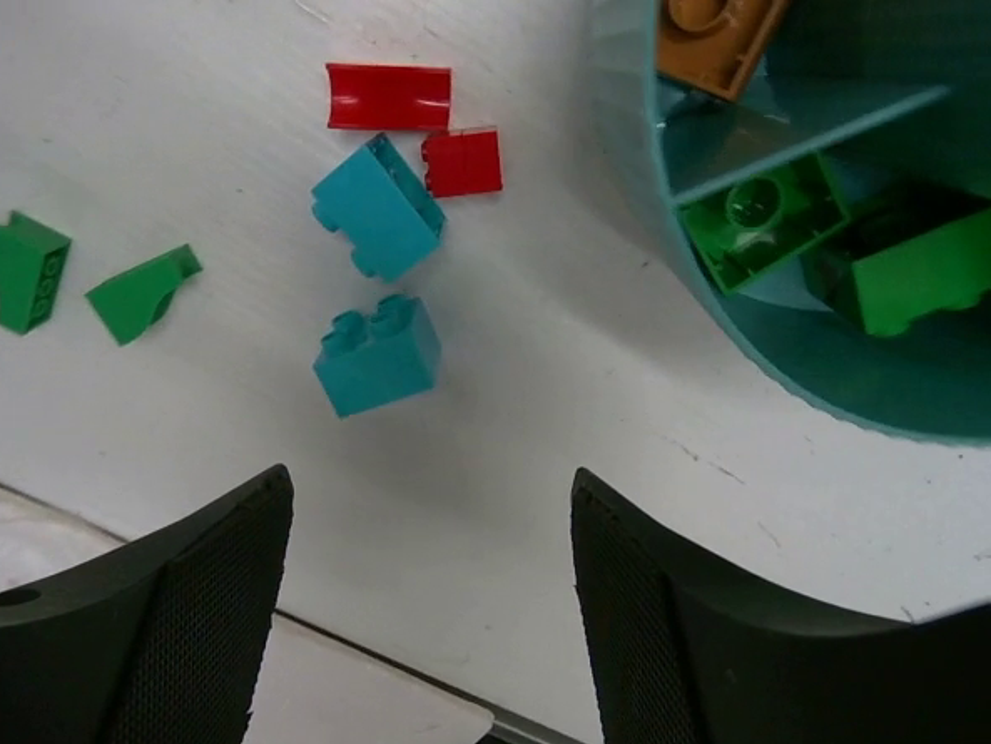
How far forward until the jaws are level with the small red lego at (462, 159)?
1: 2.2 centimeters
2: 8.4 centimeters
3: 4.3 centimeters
2
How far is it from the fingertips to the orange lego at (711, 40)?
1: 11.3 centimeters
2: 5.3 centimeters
1
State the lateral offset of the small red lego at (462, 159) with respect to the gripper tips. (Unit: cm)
right 0.7 centimeters
